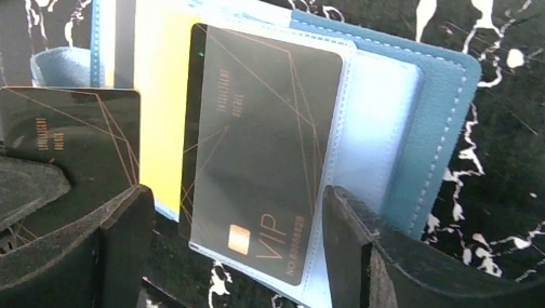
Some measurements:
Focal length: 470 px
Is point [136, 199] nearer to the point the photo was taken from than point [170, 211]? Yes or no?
Yes.
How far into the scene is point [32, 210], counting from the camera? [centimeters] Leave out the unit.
19.1
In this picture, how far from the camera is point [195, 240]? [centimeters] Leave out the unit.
19.4
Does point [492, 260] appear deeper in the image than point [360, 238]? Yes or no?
Yes.
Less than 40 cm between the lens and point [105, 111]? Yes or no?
Yes.
